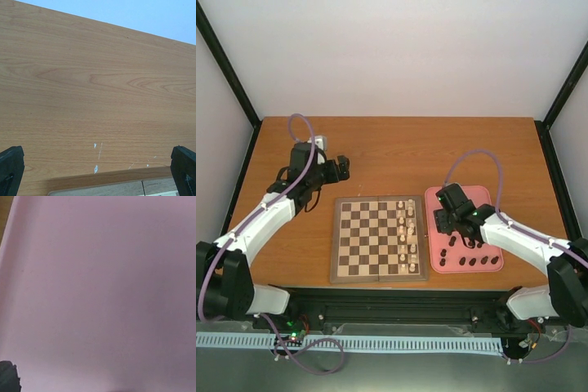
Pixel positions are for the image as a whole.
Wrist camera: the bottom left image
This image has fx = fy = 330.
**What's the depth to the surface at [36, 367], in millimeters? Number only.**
165

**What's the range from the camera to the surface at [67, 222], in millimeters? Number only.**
169

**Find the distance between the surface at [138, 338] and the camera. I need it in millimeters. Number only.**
166

